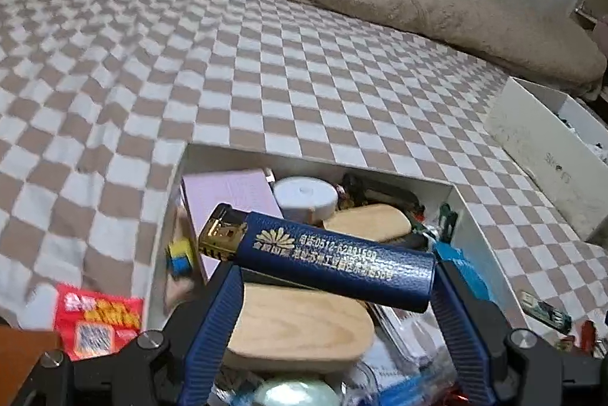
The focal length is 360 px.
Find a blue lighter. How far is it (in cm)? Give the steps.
Position in the image: (299, 254)
Edge pixels: (309, 286), (323, 229)
Apparent size = √((323 − 309)² + (286 − 229)²) = 59 px
Physical size ≈ 1.9 cm
Distance from the camera = focal length × physical size ÷ apparent size = 360 × 1.9 ÷ 59 = 11.6 cm
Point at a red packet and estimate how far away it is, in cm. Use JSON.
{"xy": [93, 323], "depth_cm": 17.1}
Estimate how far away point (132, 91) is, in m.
0.38
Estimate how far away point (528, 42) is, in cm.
100.3
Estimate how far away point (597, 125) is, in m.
0.64
